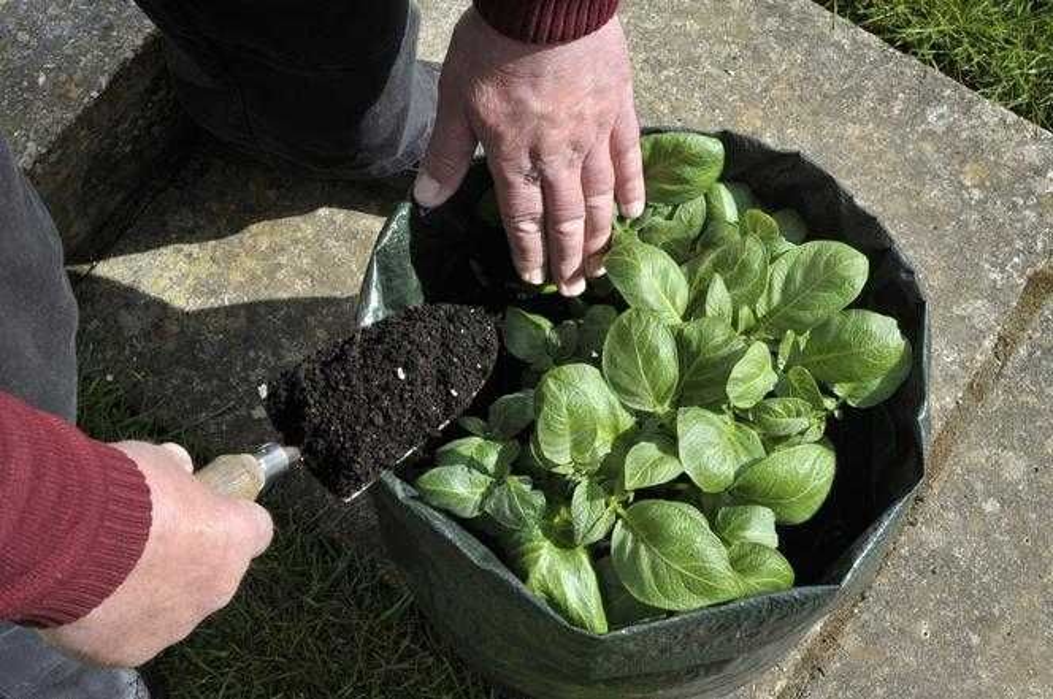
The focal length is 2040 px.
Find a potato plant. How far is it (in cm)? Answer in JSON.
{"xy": [673, 404], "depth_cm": 132.0}
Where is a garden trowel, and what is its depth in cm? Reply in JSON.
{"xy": [398, 403], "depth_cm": 133.1}
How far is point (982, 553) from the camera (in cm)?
161.3
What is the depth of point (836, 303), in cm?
131.2
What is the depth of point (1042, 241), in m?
1.717
